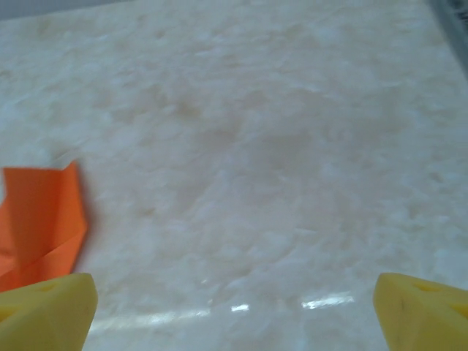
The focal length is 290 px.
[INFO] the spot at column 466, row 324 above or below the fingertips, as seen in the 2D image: below
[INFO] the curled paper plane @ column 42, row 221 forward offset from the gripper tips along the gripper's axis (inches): 7
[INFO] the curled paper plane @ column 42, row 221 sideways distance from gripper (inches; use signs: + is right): -8
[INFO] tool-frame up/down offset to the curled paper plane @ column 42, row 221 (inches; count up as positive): -4
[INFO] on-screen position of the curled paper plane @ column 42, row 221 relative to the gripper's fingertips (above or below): above
